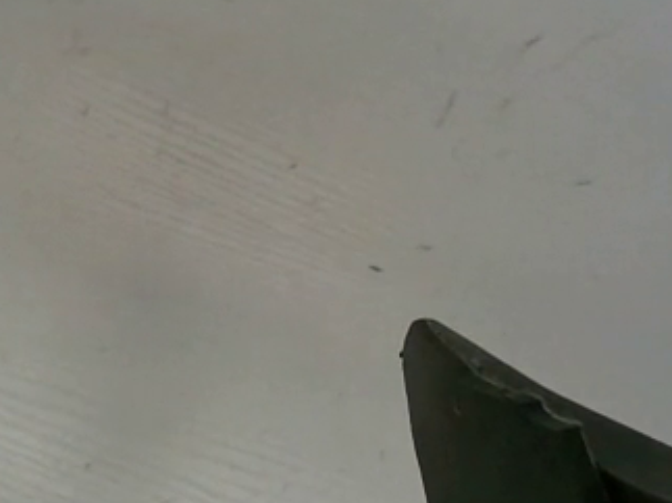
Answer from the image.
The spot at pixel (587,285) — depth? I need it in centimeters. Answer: approximately 34.5 centimeters
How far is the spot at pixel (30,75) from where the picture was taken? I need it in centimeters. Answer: approximately 29.5 centimeters
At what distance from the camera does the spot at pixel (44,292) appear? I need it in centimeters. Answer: approximately 29.8 centimeters
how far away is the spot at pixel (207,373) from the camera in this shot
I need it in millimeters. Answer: approximately 313 millimeters
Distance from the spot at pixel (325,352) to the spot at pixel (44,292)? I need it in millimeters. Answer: approximately 111 millimeters
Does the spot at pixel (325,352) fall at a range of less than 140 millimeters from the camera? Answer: no
